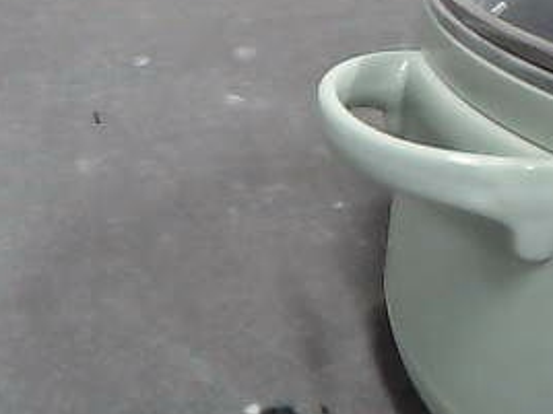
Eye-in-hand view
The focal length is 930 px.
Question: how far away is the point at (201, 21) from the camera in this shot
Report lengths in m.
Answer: 0.636m

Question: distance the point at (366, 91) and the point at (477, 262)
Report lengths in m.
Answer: 0.053m

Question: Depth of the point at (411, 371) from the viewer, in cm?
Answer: 28.7cm

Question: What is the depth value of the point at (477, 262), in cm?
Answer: 23.2cm

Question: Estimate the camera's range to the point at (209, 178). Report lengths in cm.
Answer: 44.9cm

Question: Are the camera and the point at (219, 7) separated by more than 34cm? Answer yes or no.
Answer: yes

